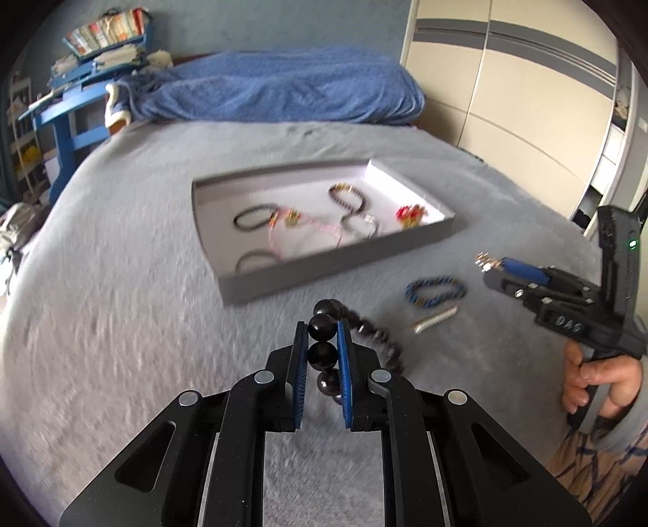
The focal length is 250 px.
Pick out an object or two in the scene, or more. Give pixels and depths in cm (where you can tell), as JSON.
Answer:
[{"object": "blue bracelet", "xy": [435, 292]}, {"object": "blue blanket", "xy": [284, 85], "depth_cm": 78.7}, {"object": "shallow grey tray", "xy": [324, 270], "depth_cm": 21.7}, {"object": "black bead bracelet", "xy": [323, 354]}, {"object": "wardrobe", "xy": [527, 101]}, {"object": "blue desk", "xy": [64, 145]}]

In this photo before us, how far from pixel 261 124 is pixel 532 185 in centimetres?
135.5

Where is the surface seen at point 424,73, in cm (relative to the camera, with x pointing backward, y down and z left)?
(-137.3, -149.3, -76.5)

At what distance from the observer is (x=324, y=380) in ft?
0.344

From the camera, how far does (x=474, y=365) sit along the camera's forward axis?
171 mm

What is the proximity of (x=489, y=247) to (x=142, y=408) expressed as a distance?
0.439m

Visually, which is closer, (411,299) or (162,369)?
(162,369)

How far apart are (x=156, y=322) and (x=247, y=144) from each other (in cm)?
46.9

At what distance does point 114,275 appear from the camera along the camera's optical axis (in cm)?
18.9

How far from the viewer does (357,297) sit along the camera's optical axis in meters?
0.216

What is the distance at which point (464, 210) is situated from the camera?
39.6 centimetres

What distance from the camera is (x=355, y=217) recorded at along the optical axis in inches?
12.24

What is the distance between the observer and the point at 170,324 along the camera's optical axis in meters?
0.168

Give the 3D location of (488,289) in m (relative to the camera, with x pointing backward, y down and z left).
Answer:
(-0.246, 0.024, -0.191)

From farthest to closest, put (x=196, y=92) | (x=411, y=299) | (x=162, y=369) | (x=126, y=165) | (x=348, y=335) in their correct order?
(x=196, y=92) → (x=126, y=165) → (x=411, y=299) → (x=162, y=369) → (x=348, y=335)

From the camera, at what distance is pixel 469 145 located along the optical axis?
1271 mm

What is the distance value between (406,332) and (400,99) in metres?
1.057

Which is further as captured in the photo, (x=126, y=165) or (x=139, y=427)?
(x=126, y=165)
